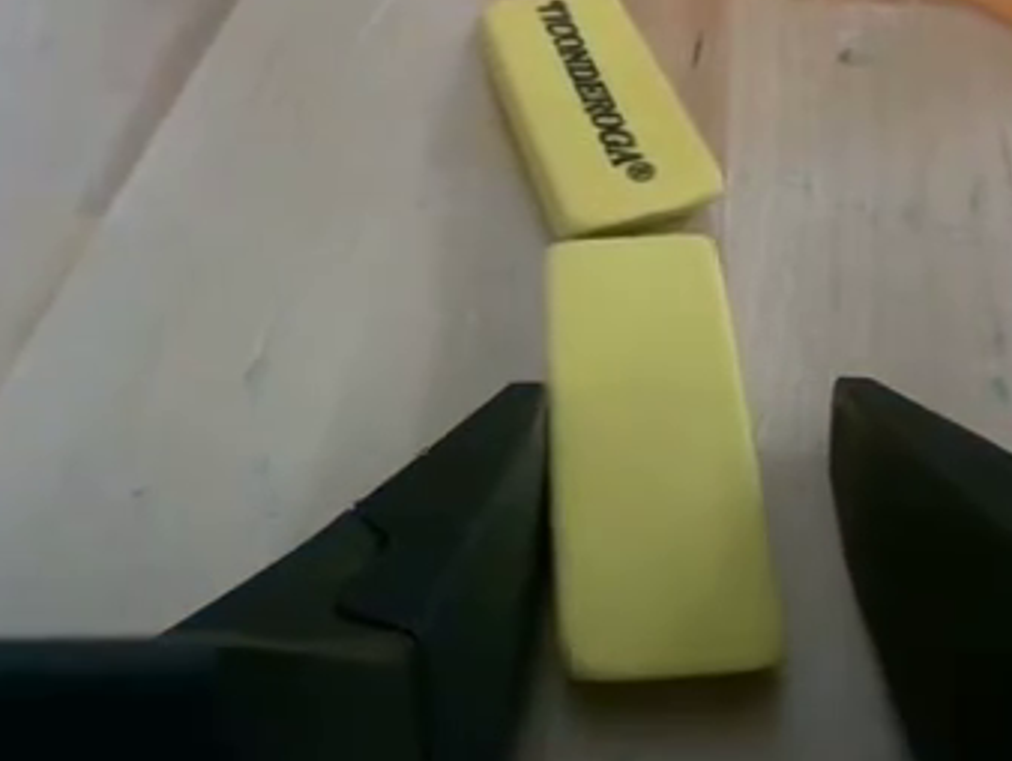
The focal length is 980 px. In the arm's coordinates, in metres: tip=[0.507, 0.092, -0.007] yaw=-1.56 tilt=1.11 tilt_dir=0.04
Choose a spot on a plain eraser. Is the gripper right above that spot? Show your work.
Plain eraser: pixel (657, 450)
Spot straight below the gripper: (708, 432)
Offset right in the picture ≈ -0.006 m
Offset up in the picture ≈ -0.006 m
Picture right, in the arm's axes = (cos(yaw), sin(yaw)) = (cos(-1.56), sin(-1.56)) = (0.011, -1.000)
Picture up, in the arm's axes = (-sin(yaw), cos(yaw)) = (1.000, 0.011)
Move = offset right * picture right + offset up * picture up = -0.006 * (0.011, -1.000) + (-0.006) * (1.000, 0.011) = (-0.006, 0.006) m
Target = tip + move = (0.507, 0.092) + (-0.006, 0.006) = (0.501, 0.098) m
Length of the move = sqrt((-0.006)^2 + 0.006^2) = 0.008 m
Lined up (within 0.02 m)? 0.008 < 0.02, so yes
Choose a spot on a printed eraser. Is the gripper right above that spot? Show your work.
Printed eraser: pixel (597, 109)
Spot straight below the gripper: (708, 432)
Offset right in the picture ≈ -0.013 m
Offset up in the picture ≈ 0.046 m
Picture right, in the arm's axes = (cos(yaw), sin(yaw)) = (cos(-1.56), sin(-1.56)) = (0.011, -1.000)
Picture up, in the arm's axes = (-sin(yaw), cos(yaw)) = (1.000, 0.011)
Move = offset right * picture right + offset up * picture up = -0.013 * (0.011, -1.000) + 0.046 * (1.000, 0.011) = (0.046, 0.014) m
Target = tip + move = (0.507, 0.092) + (0.046, 0.014) = (0.553, 0.106) m
Length of the move = sqrt(0.046^2 + 0.014^2) = 0.048 m
Lined up (within 0.02 m)? 0.048 >= 0.02, so no
